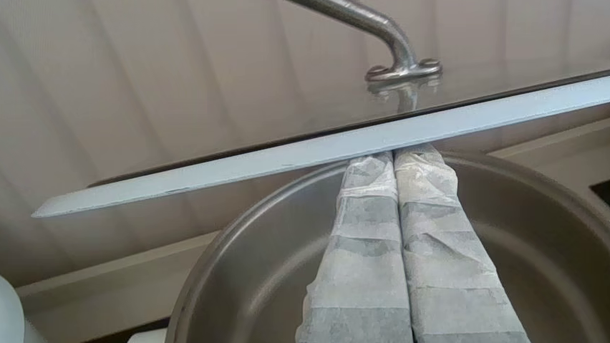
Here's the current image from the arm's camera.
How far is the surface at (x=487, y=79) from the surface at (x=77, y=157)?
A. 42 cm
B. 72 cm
A
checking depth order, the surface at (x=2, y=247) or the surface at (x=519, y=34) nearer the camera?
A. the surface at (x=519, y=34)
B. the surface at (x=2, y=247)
A
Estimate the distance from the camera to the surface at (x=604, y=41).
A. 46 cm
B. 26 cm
A
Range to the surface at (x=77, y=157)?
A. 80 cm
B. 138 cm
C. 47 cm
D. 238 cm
C
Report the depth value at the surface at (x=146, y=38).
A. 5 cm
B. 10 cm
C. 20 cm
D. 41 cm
D
